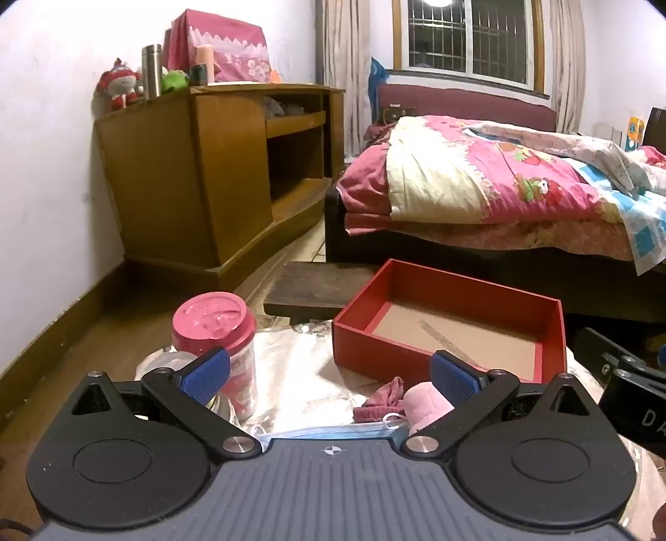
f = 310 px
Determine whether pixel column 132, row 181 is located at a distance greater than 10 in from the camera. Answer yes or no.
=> yes
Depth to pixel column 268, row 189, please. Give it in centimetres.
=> 105.0 cm
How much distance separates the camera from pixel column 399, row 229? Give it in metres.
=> 0.592 m
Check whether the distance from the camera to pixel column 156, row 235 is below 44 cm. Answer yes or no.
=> no
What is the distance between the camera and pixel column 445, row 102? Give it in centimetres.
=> 227.9 cm
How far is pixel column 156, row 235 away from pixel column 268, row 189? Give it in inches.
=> 16.5 in
